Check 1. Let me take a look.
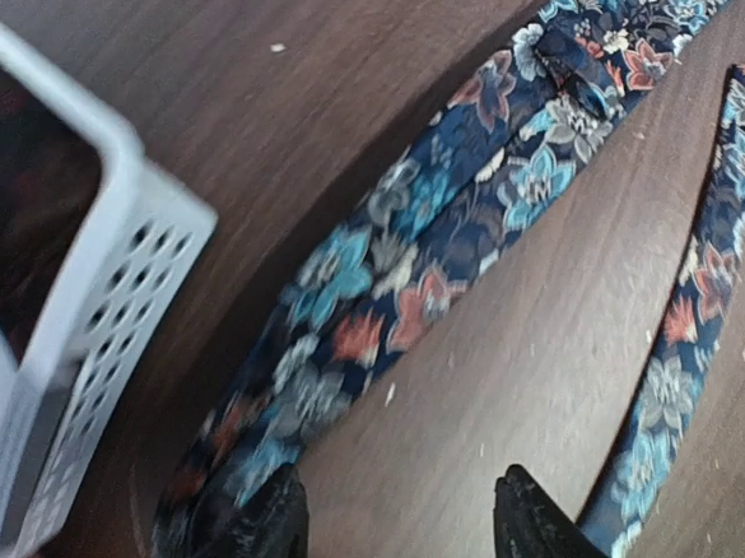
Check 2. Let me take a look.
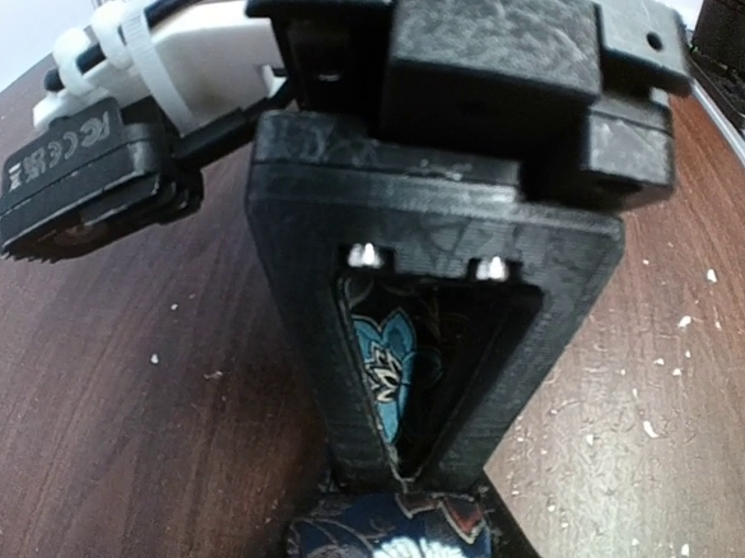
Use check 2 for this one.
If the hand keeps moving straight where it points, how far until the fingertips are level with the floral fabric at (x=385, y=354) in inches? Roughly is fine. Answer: It's 1 inch.
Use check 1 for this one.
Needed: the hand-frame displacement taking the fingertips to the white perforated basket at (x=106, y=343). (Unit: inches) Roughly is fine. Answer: The move is 4 inches to the left, 0 inches up and 2 inches forward.
